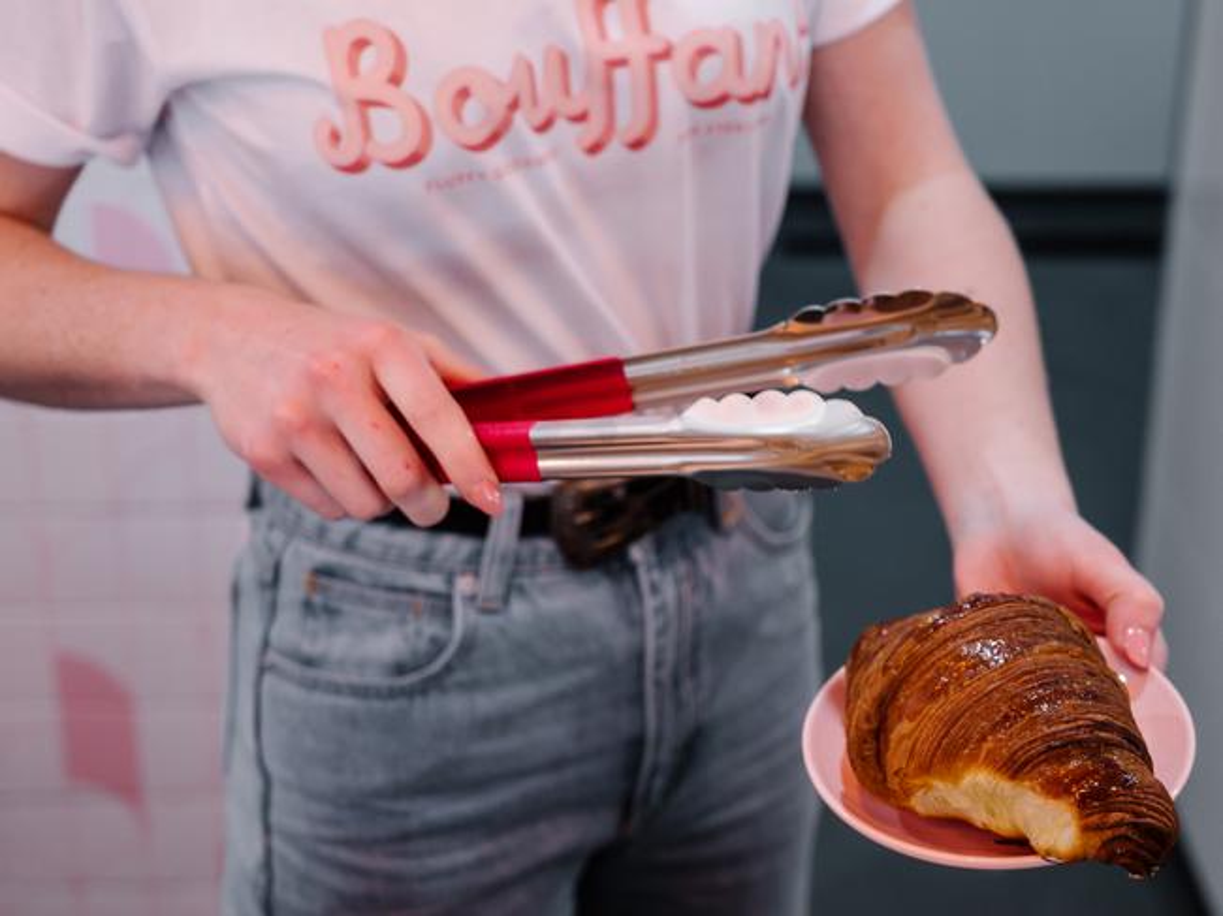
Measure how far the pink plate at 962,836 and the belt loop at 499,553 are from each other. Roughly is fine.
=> I'd say 1 foot.
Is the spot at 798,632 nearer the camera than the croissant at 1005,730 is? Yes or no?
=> No
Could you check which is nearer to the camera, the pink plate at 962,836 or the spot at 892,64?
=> Going with the pink plate at 962,836.
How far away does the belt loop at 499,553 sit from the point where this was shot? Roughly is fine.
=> It's roughly 4 feet from the lens.
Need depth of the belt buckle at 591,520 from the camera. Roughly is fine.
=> Depth: 4 feet.
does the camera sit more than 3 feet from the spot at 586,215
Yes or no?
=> Yes
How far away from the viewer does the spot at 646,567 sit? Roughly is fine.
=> The spot at 646,567 sits about 4 feet away.
